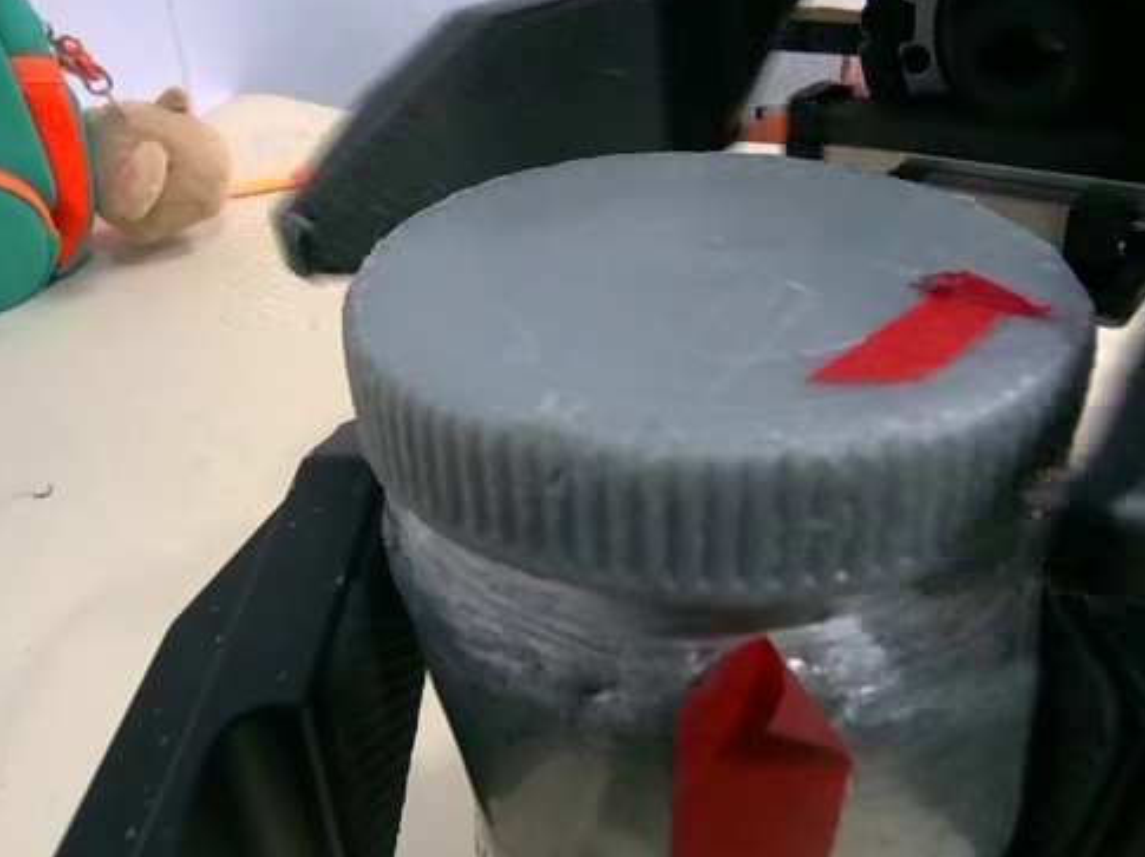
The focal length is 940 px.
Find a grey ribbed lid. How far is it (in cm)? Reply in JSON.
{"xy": [584, 343], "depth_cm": 5.8}
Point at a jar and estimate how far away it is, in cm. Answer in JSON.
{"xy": [815, 345], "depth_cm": 5.8}
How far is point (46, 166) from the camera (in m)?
0.447
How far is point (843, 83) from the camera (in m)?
0.138
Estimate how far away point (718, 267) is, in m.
0.065
